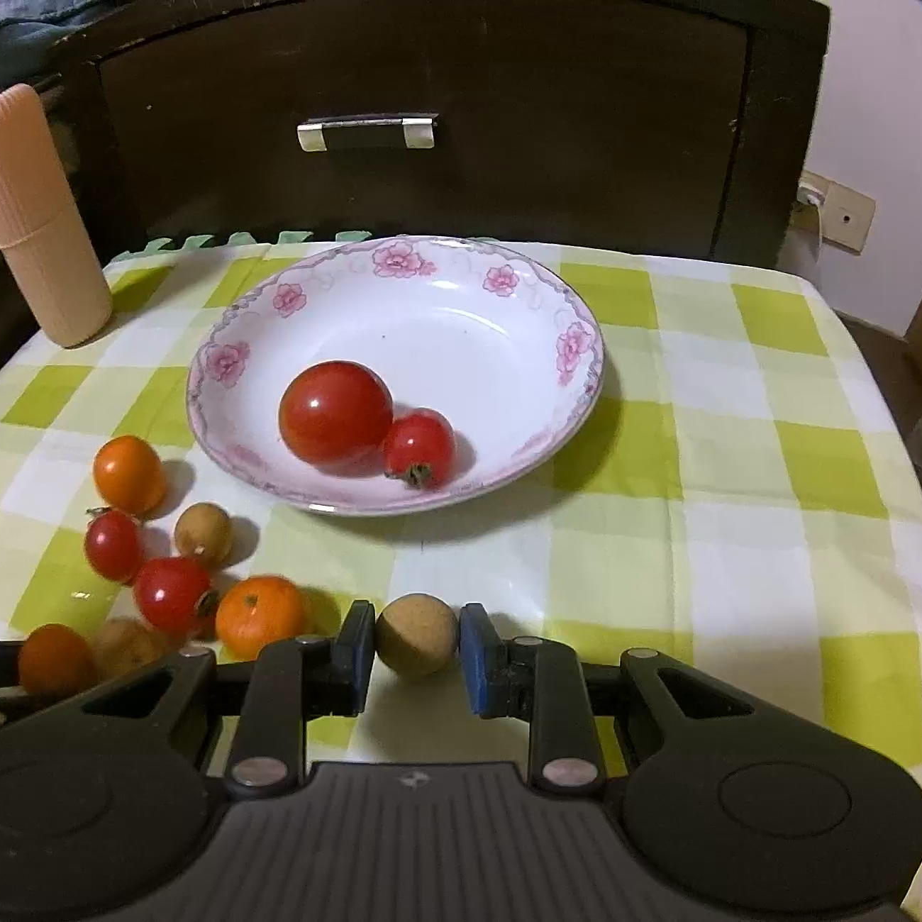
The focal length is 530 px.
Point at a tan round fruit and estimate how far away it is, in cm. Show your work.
Pixel: (415, 638)
Edge pixels: (416, 593), (416, 677)
Span in the image = 677 - 593 = 84 px
Real span ~ 2.2 cm
Depth = focal length * real span / span in the image = 530 * 2.2 / 84 = 13.9 cm
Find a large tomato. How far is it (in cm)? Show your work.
Pixel: (336, 411)
Edge pixels: (279, 413), (392, 413)
Span in the image = 392 - 279 = 113 px
Real span ~ 4.2 cm
Depth = focal length * real span / span in the image = 530 * 4.2 / 113 = 19.7 cm
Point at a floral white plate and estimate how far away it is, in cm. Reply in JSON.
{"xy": [470, 331], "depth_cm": 25.5}
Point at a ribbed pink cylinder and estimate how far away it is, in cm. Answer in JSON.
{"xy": [37, 260], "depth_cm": 24.0}
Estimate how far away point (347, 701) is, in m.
0.096
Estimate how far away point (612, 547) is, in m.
0.187
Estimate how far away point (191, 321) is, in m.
0.300
